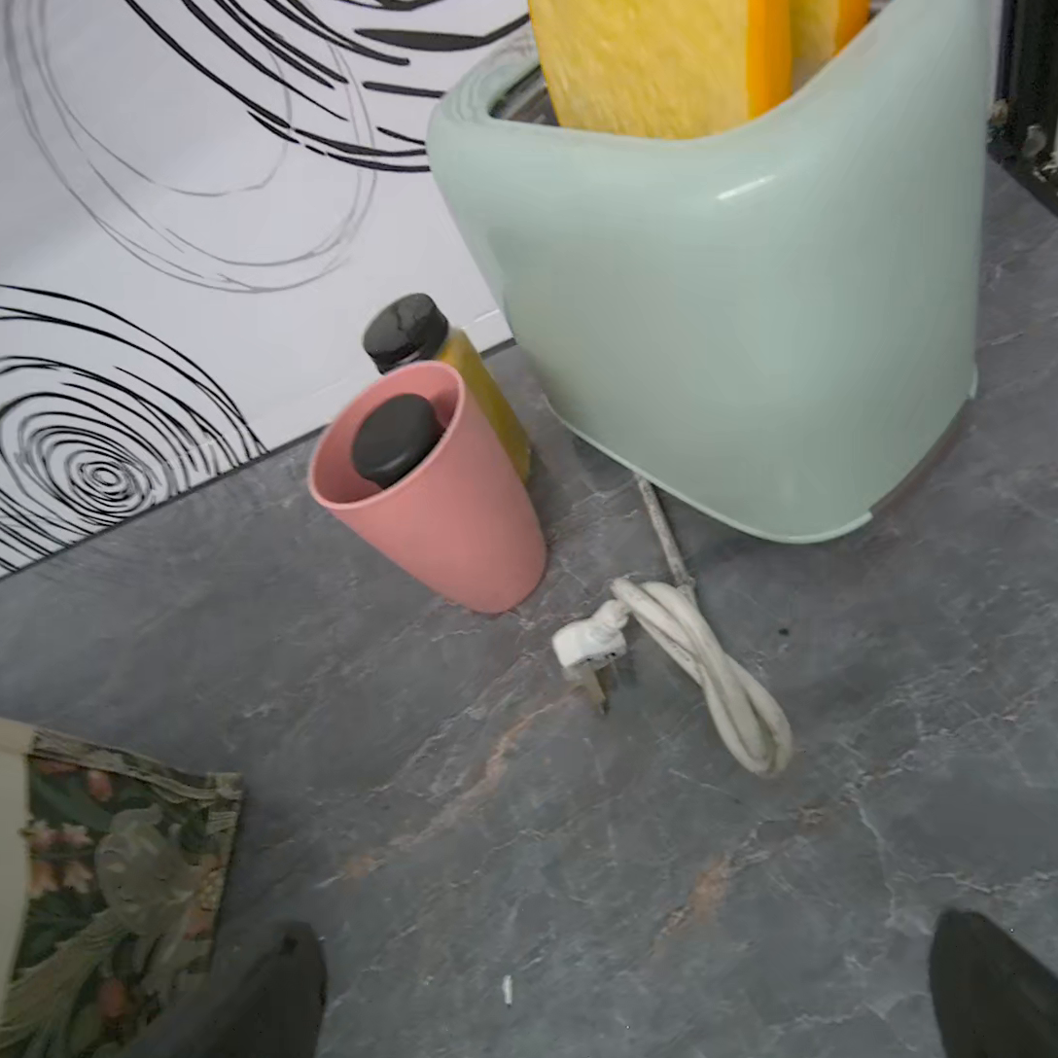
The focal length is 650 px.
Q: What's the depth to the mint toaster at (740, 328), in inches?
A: 8.2
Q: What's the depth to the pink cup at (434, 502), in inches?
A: 10.5
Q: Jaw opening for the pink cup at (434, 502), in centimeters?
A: 7.0
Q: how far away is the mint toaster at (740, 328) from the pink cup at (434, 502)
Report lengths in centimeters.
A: 13.7
